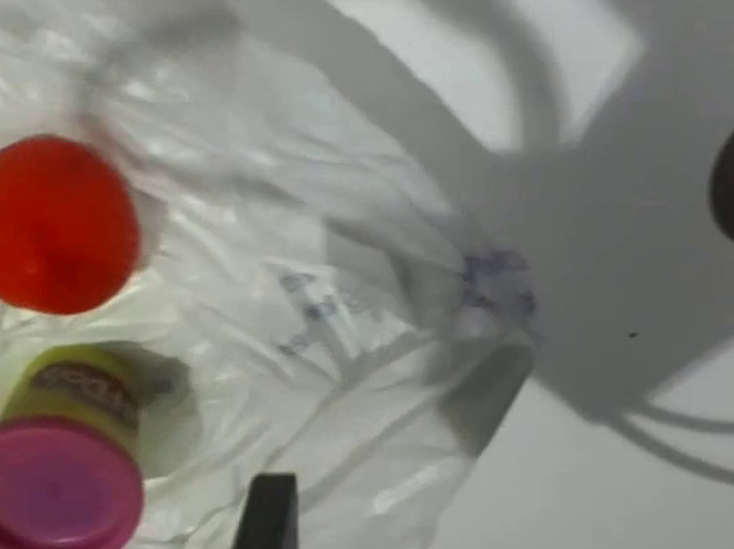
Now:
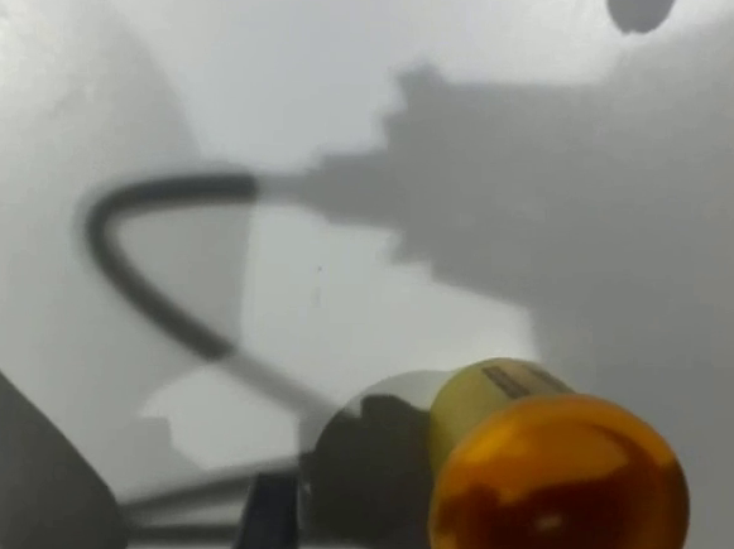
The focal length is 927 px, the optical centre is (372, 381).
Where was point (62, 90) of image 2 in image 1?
out of view
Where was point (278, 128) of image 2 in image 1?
out of view
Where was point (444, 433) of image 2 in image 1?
out of view
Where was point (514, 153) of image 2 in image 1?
out of view
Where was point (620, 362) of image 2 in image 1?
out of view
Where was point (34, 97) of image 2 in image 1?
out of view
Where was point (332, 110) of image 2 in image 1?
out of view
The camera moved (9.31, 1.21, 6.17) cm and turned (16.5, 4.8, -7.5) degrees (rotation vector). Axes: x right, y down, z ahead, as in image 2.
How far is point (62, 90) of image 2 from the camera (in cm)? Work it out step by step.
Match in image 1: out of view, so can't triangulate
Estimated depth ≈ 19.8 cm
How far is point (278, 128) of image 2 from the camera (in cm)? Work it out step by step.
Match in image 1: out of view, so can't triangulate
Estimated depth ≈ 20.4 cm
